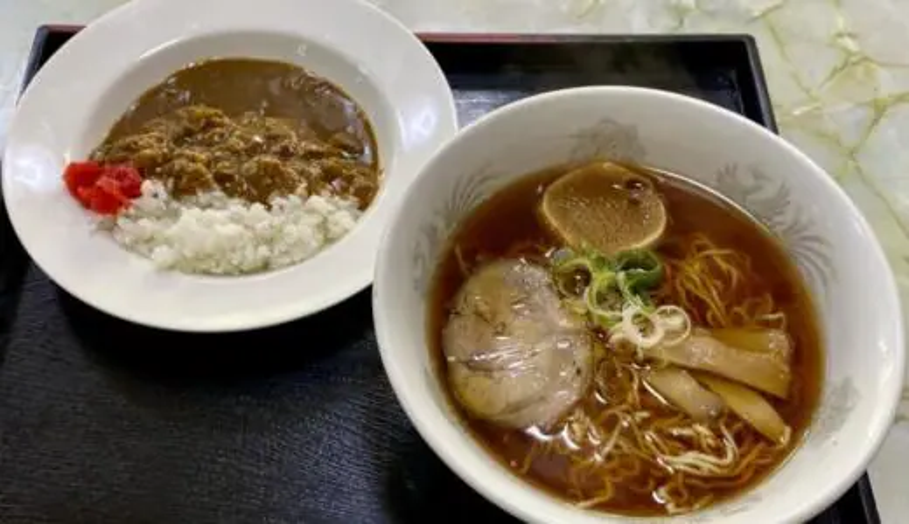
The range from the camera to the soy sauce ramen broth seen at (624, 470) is 60 centimetres.
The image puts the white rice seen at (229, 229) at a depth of 71 centimetres.
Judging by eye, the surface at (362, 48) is 78 centimetres from the camera.
